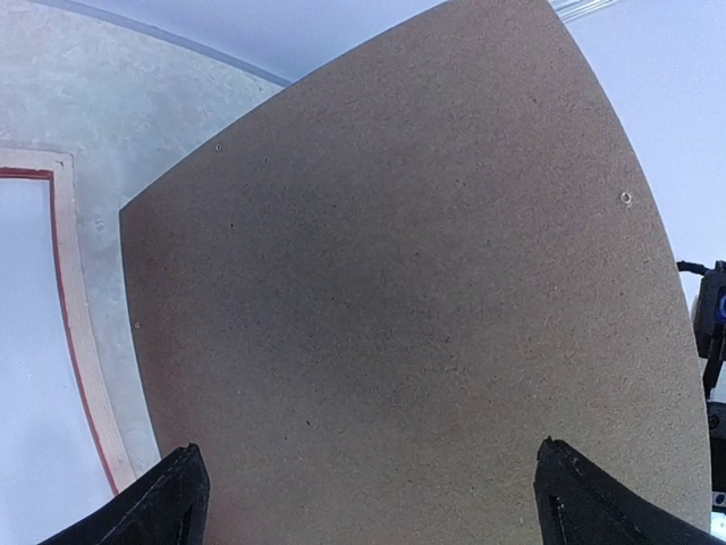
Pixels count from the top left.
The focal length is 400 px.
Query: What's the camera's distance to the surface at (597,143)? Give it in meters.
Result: Estimated at 0.123 meters.
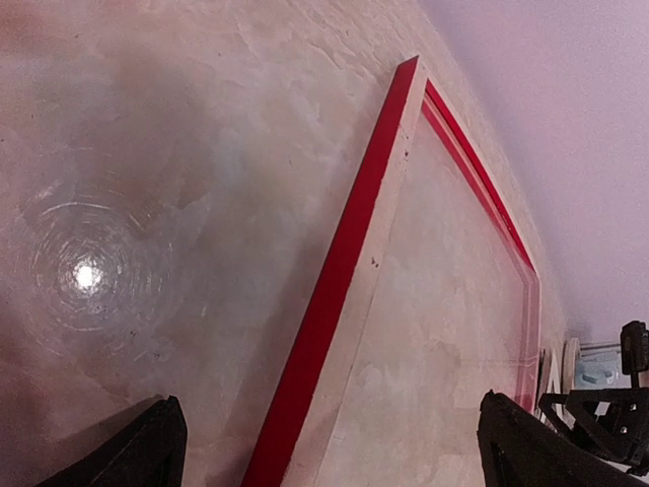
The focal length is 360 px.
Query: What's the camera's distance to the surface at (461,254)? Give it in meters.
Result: Estimated at 0.274 meters.
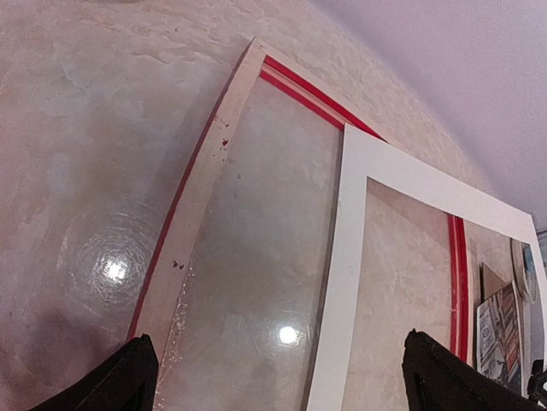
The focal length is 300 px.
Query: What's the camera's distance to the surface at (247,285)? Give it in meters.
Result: Estimated at 0.169 meters.
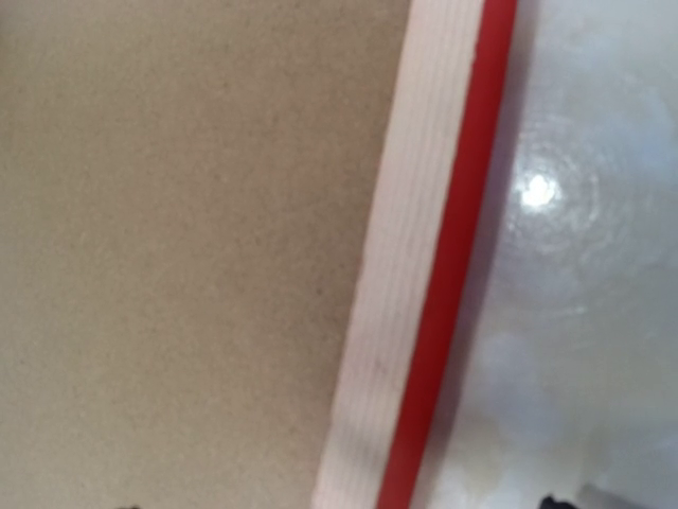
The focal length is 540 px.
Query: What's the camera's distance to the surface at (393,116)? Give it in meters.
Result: Estimated at 0.105 meters.
